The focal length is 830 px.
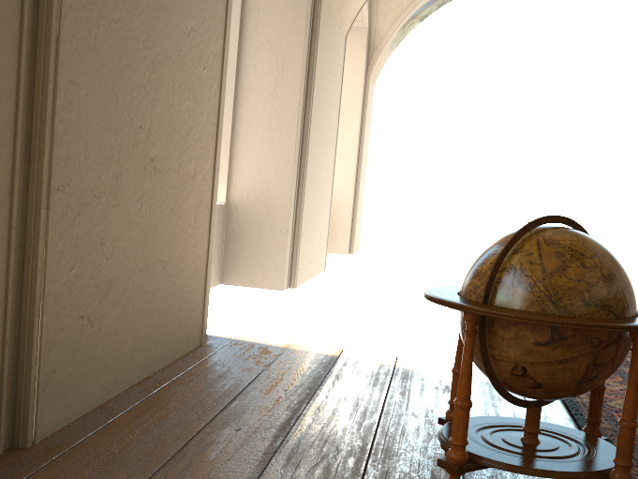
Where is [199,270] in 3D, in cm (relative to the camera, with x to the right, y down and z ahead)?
(-102, 26, 710)

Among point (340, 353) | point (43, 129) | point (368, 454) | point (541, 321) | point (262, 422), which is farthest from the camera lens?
point (340, 353)

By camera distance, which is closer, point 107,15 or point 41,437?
point 41,437

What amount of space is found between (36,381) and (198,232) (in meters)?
2.80

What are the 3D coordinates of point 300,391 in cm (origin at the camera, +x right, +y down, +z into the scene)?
(-13, 110, 598)

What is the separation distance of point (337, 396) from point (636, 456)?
2.05 metres

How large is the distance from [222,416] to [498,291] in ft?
6.77

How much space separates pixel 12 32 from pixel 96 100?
0.81 meters

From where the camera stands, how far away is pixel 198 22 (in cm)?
645

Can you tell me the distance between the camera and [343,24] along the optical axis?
14231 millimetres

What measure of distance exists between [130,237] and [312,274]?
830 centimetres

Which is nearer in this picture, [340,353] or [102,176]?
[102,176]

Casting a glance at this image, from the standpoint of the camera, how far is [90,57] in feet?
15.2

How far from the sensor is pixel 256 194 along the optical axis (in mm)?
11654

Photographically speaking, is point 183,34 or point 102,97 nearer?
point 102,97

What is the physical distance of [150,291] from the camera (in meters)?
5.93

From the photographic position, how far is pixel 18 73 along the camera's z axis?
406 cm

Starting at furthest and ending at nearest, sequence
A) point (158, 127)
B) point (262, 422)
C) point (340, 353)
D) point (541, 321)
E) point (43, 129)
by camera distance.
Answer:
point (340, 353) → point (158, 127) → point (262, 422) → point (43, 129) → point (541, 321)

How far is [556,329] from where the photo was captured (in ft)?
12.7

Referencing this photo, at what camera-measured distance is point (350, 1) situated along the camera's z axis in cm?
1393

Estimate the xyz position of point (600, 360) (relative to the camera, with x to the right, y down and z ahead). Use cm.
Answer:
(135, 58, 394)

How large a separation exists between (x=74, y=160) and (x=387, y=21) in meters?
15.5

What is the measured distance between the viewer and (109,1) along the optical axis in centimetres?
480
